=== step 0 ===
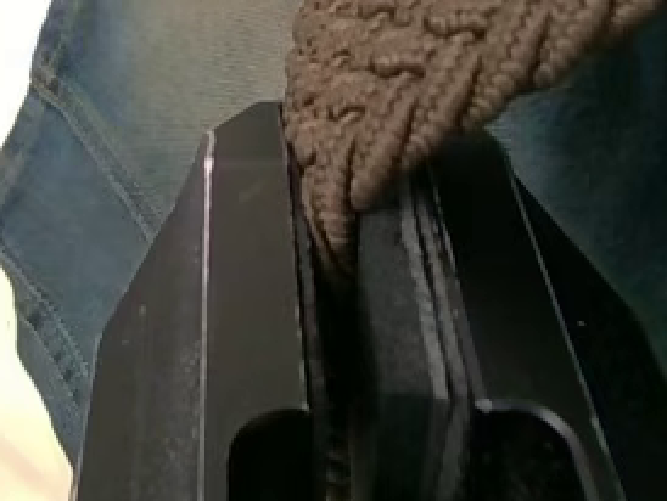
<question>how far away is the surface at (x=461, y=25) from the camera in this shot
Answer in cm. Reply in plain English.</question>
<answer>That's 6 cm.</answer>
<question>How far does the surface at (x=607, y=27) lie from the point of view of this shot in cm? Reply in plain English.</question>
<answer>Close to 6 cm.</answer>
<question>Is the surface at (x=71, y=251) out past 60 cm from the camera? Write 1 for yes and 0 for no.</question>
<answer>0</answer>
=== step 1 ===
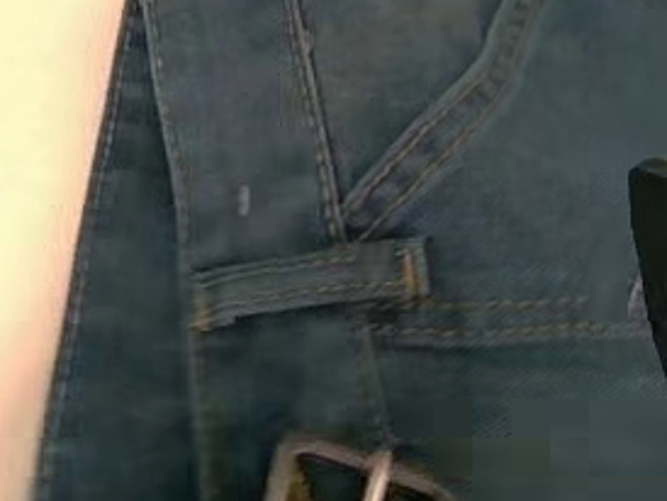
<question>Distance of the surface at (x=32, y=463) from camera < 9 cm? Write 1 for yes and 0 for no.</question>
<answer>0</answer>
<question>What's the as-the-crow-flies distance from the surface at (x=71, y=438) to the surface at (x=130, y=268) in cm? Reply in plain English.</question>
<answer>About 4 cm apart.</answer>
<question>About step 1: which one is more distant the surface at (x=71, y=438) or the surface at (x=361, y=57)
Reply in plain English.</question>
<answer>The surface at (x=361, y=57) is deeper.</answer>
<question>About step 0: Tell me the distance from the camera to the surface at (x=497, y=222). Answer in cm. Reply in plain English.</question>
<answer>The camera is 7 cm from the surface at (x=497, y=222).</answer>
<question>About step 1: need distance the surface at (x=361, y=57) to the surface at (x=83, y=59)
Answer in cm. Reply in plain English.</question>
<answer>I'd say 7 cm.</answer>
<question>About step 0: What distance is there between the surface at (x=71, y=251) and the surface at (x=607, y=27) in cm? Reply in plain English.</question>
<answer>It's about 23 cm.</answer>
